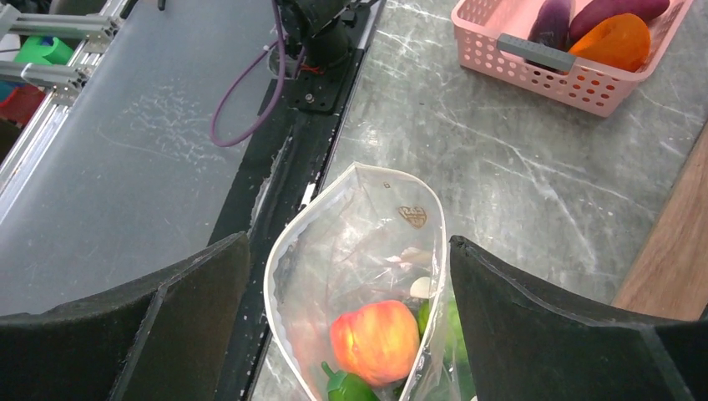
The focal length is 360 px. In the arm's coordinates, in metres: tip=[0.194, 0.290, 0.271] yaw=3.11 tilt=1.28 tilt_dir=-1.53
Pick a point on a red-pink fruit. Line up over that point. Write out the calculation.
Red-pink fruit: pixel (376, 338)
Spot straight below the gripper: (402, 303)
Gap right in the image: about -0.020 m
Gap up in the image: about -0.031 m
Image right, in the arm's axes = (cos(yaw), sin(yaw)) = (cos(3.11), sin(3.11)) = (-1.000, 0.032)
Image up, in the arm's axes = (-sin(yaw), cos(yaw)) = (-0.032, -1.000)
Move = gap right * image right + gap up * image up = -0.020 * (-1.000, 0.032) + (-0.031) * (-0.032, -1.000) = (0.021, 0.030) m
Target = tip + move = (0.194, 0.290) + (0.021, 0.030) = (0.215, 0.320) m
Distance to move = sqrt(0.021^2 + 0.030^2) = 0.037 m
Lined up before the move (within 0.02 m)? 0.037 >= 0.02, so no
